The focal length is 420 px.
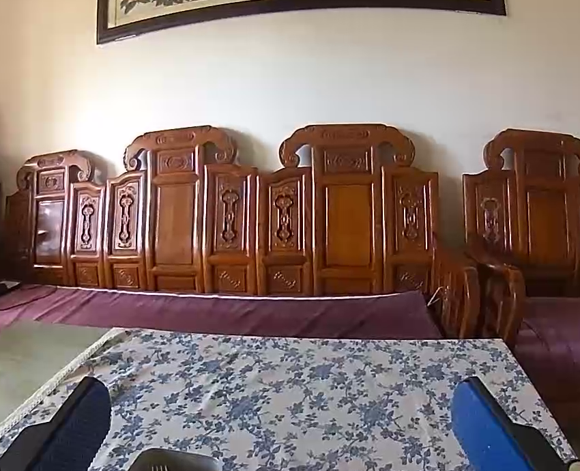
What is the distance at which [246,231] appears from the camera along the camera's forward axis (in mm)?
1657

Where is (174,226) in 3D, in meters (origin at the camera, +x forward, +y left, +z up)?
(1.715, 0.482, 0.042)

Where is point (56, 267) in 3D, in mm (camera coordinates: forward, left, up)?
(1817, 1134, -142)

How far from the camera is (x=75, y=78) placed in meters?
1.773

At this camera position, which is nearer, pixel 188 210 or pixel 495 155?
pixel 495 155

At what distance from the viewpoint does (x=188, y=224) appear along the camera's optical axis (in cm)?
170.4

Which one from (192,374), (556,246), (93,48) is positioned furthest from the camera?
(93,48)

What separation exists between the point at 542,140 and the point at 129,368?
5.398 feet

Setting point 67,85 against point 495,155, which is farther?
point 67,85

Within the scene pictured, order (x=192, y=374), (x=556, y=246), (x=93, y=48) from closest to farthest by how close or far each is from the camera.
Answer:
(x=192, y=374), (x=556, y=246), (x=93, y=48)

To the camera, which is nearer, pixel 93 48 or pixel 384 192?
pixel 384 192

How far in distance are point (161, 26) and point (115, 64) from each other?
0.282m

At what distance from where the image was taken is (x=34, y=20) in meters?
1.744

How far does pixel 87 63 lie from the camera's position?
5.742 ft

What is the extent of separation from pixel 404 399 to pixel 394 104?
121.3 cm

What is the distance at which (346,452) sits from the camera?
0.568 metres

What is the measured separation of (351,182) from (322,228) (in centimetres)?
20.9

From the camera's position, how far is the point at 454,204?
1585 millimetres

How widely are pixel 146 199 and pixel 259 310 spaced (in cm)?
73.0

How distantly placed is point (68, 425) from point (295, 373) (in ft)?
2.508

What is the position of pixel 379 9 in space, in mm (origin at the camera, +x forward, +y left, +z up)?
(1512, -363, 922)

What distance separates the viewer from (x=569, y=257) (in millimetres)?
1416

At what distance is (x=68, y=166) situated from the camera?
1818 millimetres
